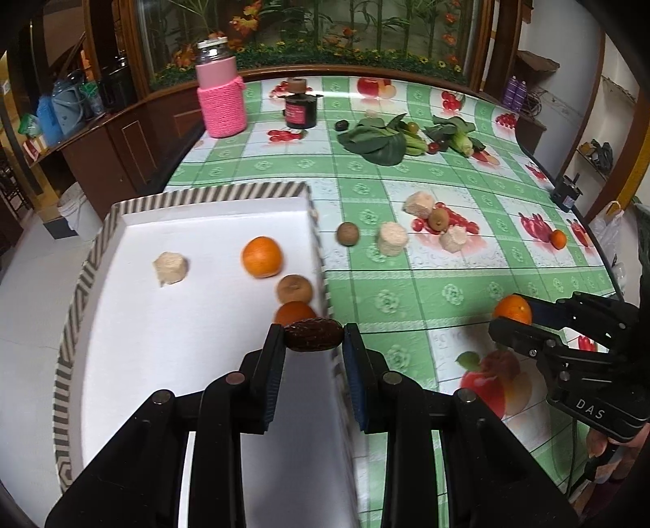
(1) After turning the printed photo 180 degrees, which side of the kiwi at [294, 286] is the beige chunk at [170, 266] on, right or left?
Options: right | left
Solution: right
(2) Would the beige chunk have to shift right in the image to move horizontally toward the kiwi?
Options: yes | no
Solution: yes
